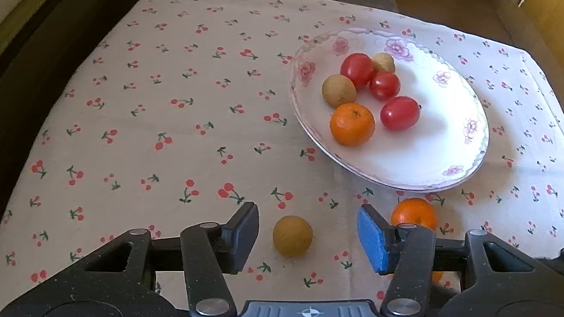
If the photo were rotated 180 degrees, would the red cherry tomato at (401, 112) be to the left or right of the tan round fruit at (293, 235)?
left
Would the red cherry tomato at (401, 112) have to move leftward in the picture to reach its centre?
yes
